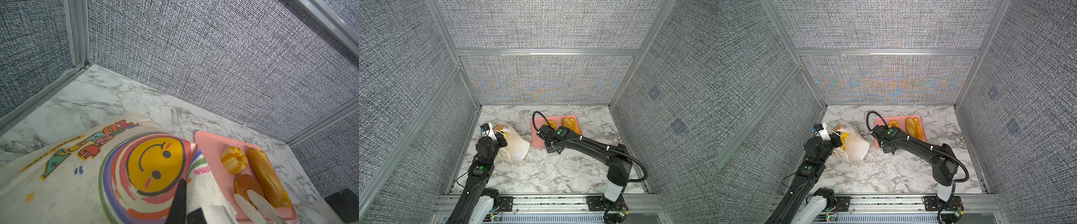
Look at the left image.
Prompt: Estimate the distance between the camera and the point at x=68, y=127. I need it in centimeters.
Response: 30.8 cm from the camera.

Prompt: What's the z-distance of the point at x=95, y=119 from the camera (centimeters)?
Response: It's 35.1 cm away.

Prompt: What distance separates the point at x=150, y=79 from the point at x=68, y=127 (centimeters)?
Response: I'd say 34.0 cm.

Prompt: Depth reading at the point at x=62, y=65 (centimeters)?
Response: I'd estimate 44.3 cm.

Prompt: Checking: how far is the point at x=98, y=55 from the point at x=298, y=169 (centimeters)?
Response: I get 107.2 cm.

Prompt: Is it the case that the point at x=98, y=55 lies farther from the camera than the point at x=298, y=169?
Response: no

